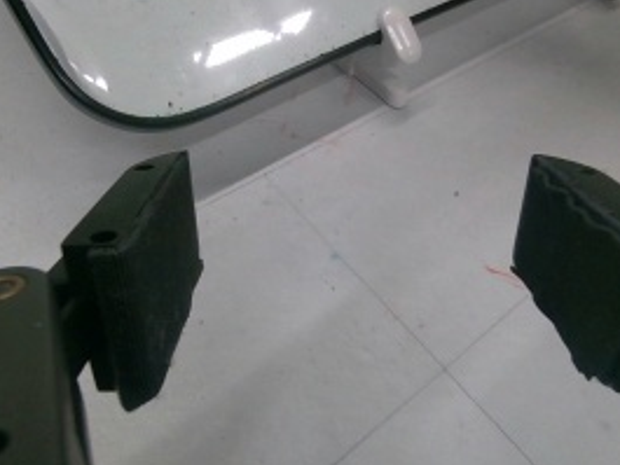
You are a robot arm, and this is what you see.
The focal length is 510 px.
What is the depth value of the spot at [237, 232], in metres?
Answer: 0.176 m
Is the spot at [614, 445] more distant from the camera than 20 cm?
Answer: no
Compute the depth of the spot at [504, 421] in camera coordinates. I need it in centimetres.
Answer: 14.3 cm
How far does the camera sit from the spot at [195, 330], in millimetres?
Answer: 154 mm
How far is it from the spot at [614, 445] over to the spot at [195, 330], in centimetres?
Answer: 12.6 cm
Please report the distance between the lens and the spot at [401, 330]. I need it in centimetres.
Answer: 15.8 cm
